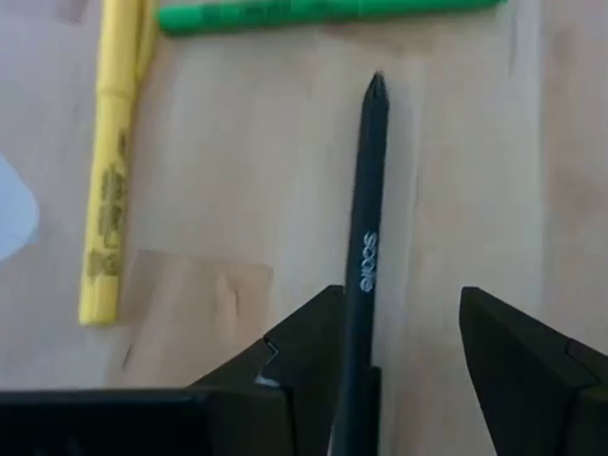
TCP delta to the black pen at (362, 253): Left 11 mm, up 4 mm, forward 24 mm
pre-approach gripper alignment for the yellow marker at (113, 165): Left 91 mm, up 31 mm
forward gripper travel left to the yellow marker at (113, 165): 32 mm
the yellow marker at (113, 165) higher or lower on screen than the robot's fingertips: Higher
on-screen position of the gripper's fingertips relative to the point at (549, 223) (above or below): Below
